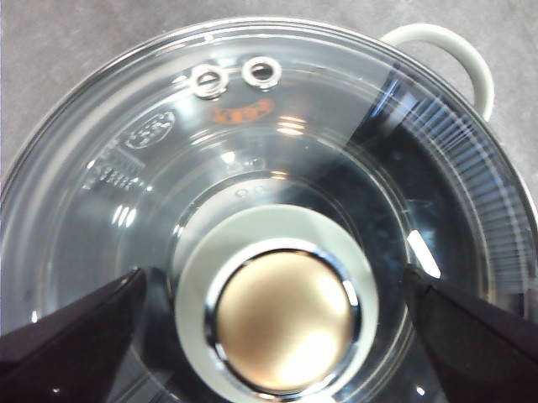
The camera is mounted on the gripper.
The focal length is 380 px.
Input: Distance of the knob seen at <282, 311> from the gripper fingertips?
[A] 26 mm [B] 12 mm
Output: [A]
